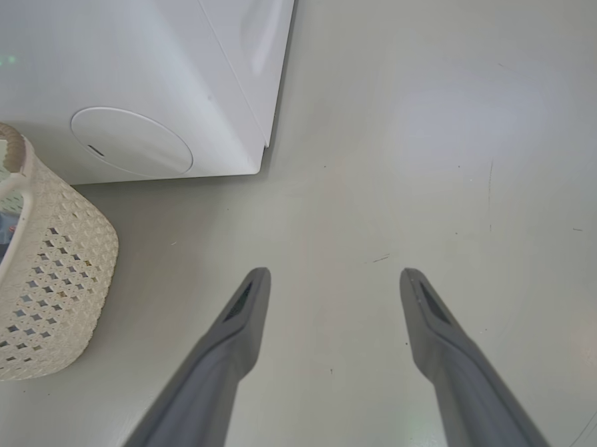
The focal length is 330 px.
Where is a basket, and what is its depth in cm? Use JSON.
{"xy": [8, 337], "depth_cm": 23.8}
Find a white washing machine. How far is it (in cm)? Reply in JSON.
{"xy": [127, 70], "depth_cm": 23.5}
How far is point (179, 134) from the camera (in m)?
0.302
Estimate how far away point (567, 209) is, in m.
0.299
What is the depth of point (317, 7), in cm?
49.4
